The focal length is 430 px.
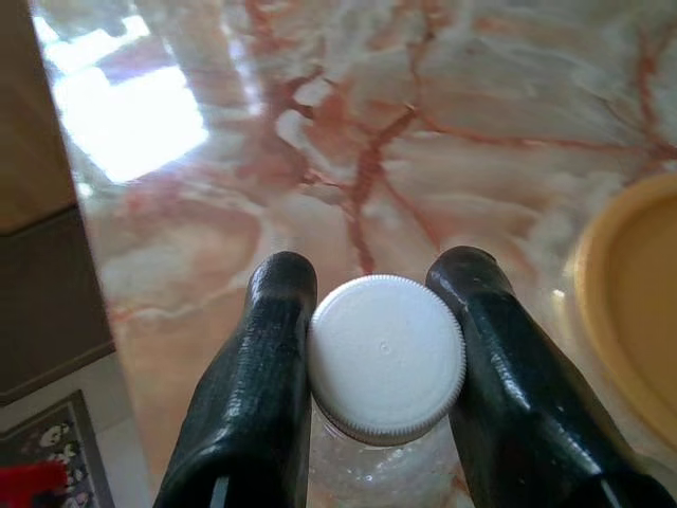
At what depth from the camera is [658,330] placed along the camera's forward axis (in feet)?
0.50

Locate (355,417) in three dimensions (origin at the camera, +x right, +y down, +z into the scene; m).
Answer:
(0.002, 0.028, 0.071)

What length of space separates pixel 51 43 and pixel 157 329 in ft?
0.93

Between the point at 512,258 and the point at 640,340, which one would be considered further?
the point at 512,258

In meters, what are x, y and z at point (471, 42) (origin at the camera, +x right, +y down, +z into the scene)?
(0.097, -0.155, 0.321)

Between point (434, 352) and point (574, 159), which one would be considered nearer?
point (434, 352)

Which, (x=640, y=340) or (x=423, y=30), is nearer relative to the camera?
(x=640, y=340)

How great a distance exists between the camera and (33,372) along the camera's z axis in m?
0.98

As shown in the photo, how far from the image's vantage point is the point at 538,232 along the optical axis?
9.23 inches

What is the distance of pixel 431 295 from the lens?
0.08 metres

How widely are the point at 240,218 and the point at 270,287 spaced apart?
0.17 meters

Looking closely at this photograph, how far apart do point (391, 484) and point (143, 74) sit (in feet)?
1.05

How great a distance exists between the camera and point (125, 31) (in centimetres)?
34.9

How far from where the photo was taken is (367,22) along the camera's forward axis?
0.34m

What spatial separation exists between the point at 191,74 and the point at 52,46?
13.2 centimetres

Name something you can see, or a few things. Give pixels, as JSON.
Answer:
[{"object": "small clear water bottle", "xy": [386, 360]}]

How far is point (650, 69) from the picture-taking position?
29.7 centimetres

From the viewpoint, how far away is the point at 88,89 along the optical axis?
0.32 metres
